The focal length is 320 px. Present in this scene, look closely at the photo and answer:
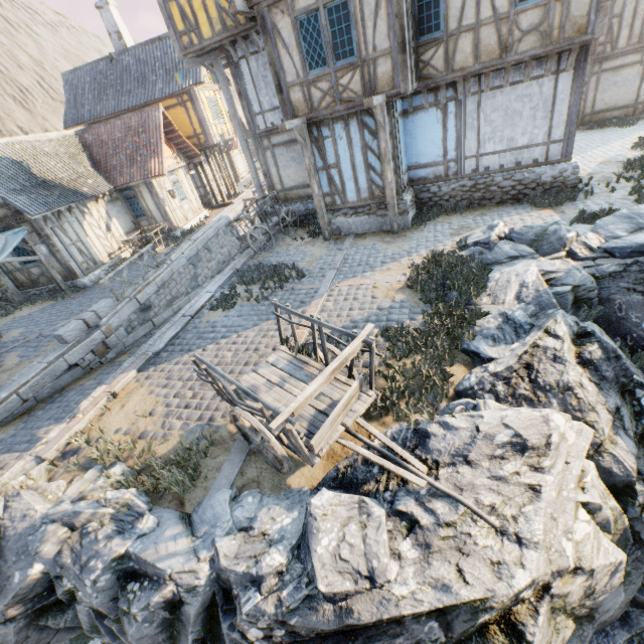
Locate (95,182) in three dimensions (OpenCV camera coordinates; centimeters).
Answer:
(-1167, -717, 1656)

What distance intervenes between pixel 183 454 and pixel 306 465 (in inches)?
84.3

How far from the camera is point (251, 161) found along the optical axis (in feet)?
47.0

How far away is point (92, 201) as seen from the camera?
1619 cm

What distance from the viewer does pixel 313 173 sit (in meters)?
11.1

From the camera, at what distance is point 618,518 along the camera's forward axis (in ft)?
13.8

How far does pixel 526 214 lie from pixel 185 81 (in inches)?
795

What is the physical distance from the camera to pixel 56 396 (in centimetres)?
912

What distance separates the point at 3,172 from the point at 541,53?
19.9 metres

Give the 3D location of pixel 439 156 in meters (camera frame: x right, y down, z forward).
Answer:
(4.11, -5.80, 11.28)

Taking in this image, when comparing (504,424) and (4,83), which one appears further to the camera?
(4,83)

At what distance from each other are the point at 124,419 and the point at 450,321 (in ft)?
22.9

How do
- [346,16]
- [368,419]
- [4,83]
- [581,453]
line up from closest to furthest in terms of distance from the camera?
[581,453] → [368,419] → [346,16] → [4,83]

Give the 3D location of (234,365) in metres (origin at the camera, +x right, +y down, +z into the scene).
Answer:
(-1.95, 0.98, 7.23)

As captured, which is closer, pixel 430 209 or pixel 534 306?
pixel 534 306

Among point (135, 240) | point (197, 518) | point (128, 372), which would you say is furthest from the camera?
point (135, 240)

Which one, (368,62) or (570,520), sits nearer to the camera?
(570,520)

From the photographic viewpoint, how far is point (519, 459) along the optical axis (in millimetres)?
3666

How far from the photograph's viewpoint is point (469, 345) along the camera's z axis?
5.79 meters

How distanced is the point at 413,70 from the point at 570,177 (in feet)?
19.5

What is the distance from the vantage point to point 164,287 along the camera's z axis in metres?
14.2

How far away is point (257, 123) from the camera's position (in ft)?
43.1

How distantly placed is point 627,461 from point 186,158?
23843 mm
